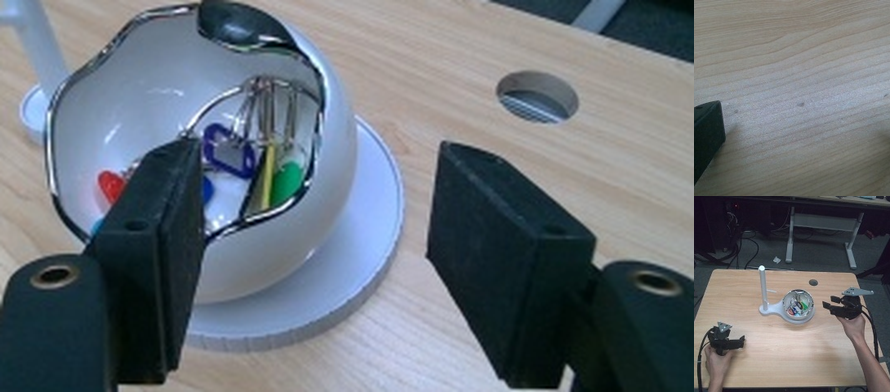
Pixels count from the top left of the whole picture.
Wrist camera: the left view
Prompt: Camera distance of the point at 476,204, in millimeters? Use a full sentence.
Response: In this image, the depth of the point at 476,204 is roughly 91 mm.

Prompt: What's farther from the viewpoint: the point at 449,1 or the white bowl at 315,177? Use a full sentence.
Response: Measured from the camera, the farther of the point at 449,1 and the white bowl at 315,177 is the point at 449,1.

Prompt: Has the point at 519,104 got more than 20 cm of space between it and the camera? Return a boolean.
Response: true

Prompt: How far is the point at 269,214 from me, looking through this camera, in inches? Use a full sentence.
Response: The distance from the camera to the point at 269,214 is 7.5 in.

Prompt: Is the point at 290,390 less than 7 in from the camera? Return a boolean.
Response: false

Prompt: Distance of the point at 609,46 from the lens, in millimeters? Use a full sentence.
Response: From where the picture was taken, the point at 609,46 is about 402 mm away.

